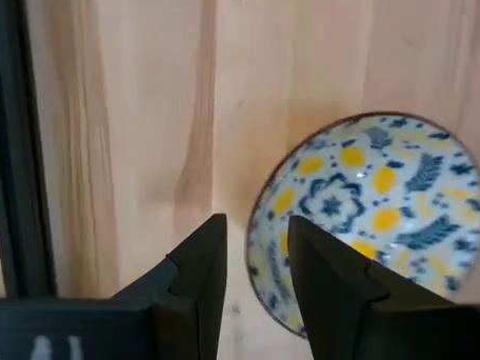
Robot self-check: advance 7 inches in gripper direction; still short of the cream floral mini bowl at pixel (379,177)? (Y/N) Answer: N
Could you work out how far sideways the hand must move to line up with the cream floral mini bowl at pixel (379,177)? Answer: About 7.3 centimetres to the right.
